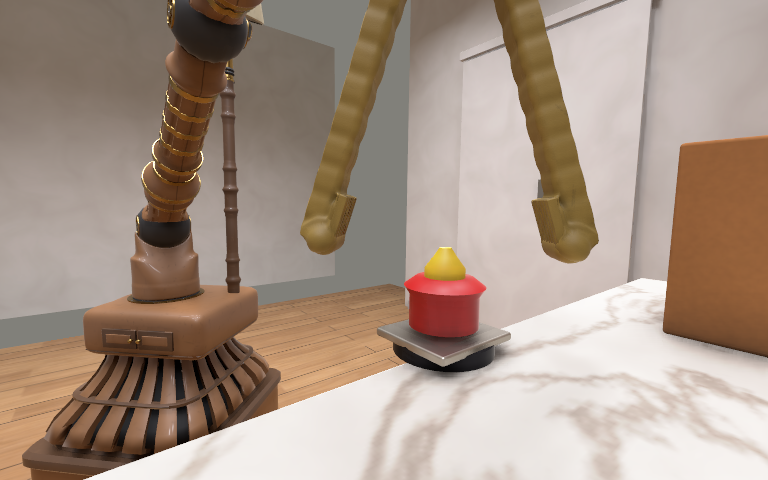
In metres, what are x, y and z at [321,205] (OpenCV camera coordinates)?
(-0.042, -0.023, 0.235)

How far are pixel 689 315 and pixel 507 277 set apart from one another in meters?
2.352

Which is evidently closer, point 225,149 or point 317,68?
point 225,149

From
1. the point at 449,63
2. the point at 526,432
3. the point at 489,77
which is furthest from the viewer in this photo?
the point at 449,63

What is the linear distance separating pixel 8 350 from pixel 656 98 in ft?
13.952

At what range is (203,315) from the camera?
977mm

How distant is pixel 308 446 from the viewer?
0.483ft

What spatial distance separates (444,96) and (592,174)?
143.3 centimetres

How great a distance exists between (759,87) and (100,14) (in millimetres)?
4734

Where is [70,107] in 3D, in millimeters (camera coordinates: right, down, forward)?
(-2775, -1173, 3127)

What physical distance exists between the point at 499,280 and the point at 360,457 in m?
2.586

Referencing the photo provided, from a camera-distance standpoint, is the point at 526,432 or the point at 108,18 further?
the point at 108,18

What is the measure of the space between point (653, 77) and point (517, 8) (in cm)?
224.7

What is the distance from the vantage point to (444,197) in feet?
9.988

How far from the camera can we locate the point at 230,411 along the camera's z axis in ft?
3.601

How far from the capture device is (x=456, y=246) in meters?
2.969

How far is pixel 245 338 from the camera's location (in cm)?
263.1

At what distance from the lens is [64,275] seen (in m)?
3.200

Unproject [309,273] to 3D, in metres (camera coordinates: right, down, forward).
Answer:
(-0.997, 0.448, 4.727)

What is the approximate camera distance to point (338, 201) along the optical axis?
23.2cm

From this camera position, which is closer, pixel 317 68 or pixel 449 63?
pixel 449 63

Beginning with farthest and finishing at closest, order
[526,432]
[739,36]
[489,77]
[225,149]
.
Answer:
[489,77], [739,36], [225,149], [526,432]

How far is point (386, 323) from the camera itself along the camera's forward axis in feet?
9.844
